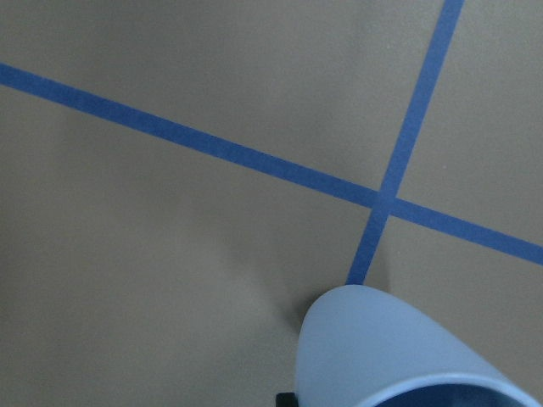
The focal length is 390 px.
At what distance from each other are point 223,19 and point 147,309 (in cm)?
16.1

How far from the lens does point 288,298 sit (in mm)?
223

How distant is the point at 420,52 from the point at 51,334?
25.3cm

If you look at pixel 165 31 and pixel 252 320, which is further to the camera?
pixel 252 320

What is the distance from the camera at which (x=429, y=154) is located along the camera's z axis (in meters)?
0.216

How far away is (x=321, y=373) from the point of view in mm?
139

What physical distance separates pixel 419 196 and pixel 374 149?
37mm

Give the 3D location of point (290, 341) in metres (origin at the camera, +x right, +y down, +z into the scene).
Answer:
(0.011, 0.078, 0.227)

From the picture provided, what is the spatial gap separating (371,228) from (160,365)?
14.3 cm

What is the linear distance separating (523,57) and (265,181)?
0.504 ft

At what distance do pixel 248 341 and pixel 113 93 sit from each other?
153 mm

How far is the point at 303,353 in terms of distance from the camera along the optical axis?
0.545 feet

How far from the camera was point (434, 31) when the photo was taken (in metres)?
0.206

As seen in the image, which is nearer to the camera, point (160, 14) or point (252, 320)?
point (160, 14)

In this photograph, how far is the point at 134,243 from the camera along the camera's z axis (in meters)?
0.214

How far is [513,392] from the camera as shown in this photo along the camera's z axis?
123 millimetres

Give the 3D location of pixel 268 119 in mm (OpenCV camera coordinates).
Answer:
(-2, -45, 209)

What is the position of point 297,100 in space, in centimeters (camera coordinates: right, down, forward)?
(1.3, -5.6, 20.8)

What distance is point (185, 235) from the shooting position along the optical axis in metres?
0.215

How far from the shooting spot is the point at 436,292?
8.96 inches
